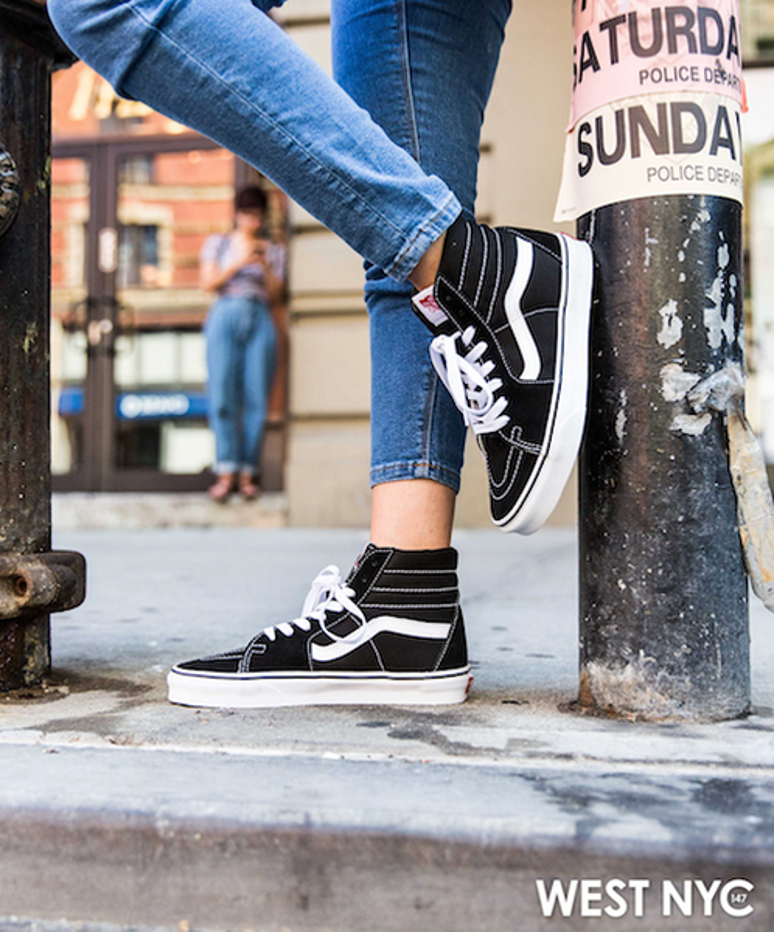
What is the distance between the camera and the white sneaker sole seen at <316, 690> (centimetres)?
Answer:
Approximately 137.2 centimetres.
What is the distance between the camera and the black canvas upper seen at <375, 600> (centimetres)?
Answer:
Approximately 138.4 centimetres.
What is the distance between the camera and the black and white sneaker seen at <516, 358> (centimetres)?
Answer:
Approximately 127.6 centimetres.
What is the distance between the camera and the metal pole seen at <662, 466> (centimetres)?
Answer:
Approximately 127.6 centimetres.
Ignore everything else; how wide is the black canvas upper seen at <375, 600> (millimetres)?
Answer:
111 millimetres, roughly.
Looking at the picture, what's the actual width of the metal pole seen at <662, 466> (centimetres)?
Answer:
Best guess: 12.6 centimetres.
